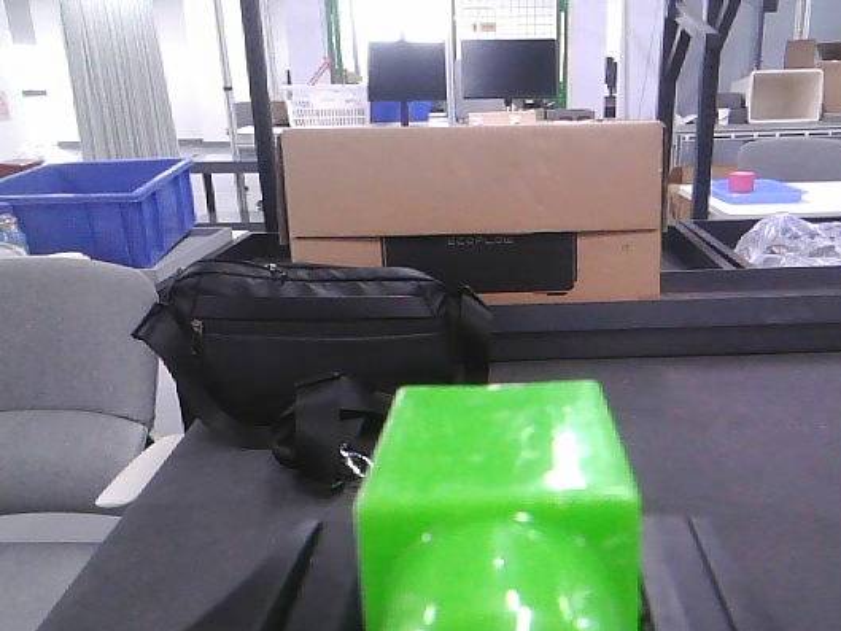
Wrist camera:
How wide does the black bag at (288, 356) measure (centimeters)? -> 31.6 centimetres
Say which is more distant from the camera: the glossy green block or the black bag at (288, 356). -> The black bag
